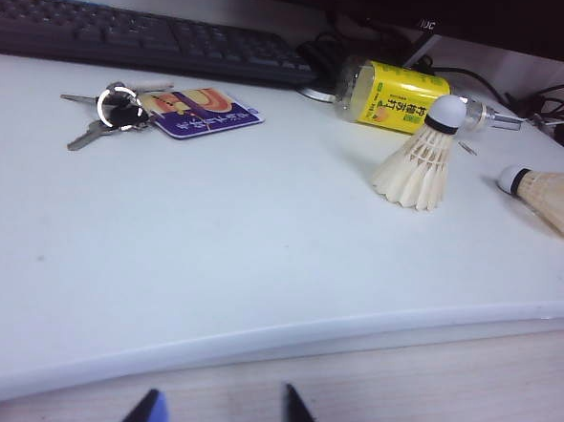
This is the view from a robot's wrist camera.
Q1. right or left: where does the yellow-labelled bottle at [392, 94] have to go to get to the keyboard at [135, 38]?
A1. Left

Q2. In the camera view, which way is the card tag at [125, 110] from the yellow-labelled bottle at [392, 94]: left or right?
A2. Left

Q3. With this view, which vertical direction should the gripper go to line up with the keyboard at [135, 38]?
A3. Up

